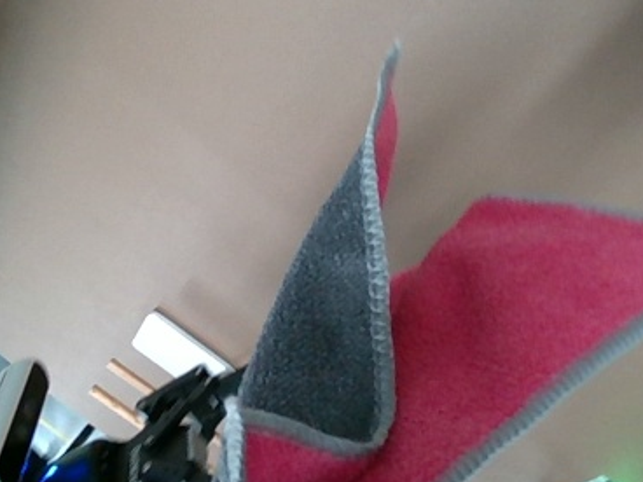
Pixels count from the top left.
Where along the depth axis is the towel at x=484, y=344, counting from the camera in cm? 19.0
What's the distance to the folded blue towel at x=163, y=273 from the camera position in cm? No folded blue towel visible.
